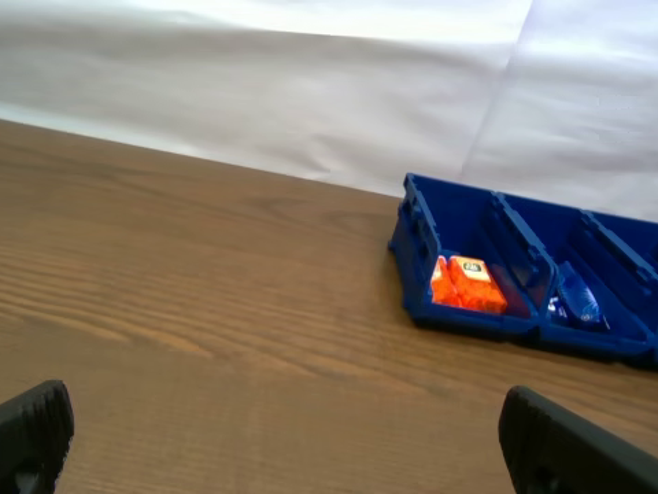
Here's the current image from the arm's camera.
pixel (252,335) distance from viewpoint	13.5 in
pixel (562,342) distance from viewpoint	15.8 in
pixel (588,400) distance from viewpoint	14.8 in
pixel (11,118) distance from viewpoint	22.3 in
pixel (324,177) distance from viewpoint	24.2 in
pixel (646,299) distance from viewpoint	16.1 in
